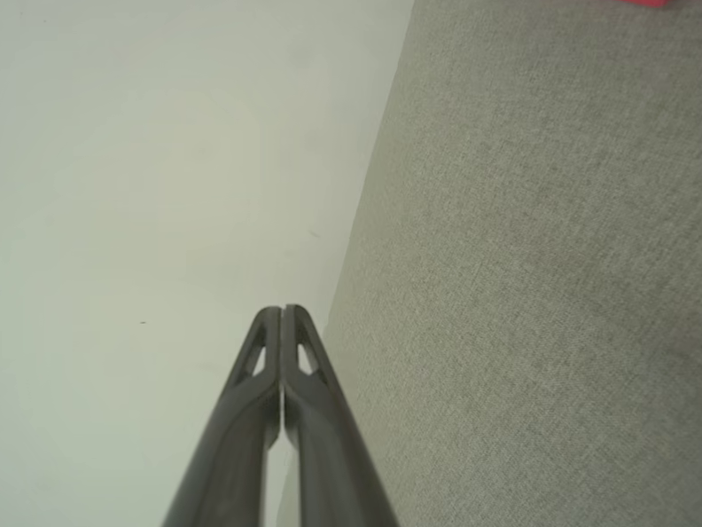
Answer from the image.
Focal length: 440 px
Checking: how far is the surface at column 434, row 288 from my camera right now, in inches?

roughly 11.2 in

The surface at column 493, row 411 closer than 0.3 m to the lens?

yes

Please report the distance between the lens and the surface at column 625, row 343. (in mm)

roughly 163 mm

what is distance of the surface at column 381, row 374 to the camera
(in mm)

roughly 329 mm

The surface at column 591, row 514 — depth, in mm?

roughly 159 mm

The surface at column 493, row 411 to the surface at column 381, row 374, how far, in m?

roughly 0.124 m

